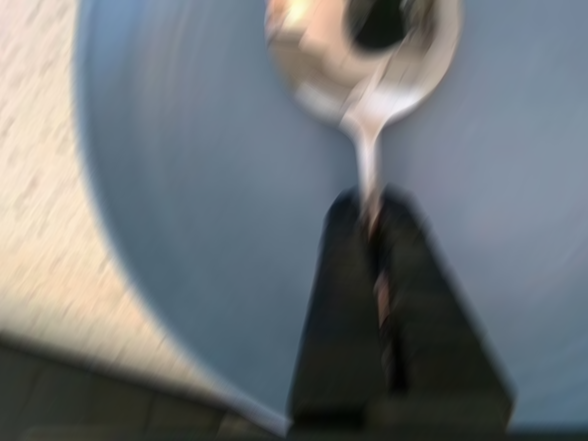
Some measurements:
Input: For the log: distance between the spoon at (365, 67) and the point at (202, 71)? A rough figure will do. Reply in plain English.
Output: Between the spoon at (365, 67) and the point at (202, 71), the distance is 2 inches.
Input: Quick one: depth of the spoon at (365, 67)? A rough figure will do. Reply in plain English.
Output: In camera coordinates, the spoon at (365, 67) has a depth of 4 inches.
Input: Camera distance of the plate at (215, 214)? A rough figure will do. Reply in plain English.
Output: In camera coordinates, the plate at (215, 214) has a depth of 5 inches.
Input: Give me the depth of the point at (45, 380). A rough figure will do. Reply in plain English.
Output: The camera is separated from the point at (45, 380) by 6 inches.
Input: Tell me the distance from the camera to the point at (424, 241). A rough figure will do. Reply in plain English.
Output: The point at (424, 241) lies at roughly 4 inches from the camera.
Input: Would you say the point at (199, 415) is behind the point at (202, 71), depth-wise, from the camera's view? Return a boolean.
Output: True
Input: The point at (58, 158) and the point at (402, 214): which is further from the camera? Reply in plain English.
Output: Seen from the camera, of the point at (58, 158) and the point at (402, 214) the further one is the point at (58, 158).
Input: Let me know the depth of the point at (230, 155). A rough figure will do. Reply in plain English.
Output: Along the camera's viewing axis, the point at (230, 155) is 5 inches out.
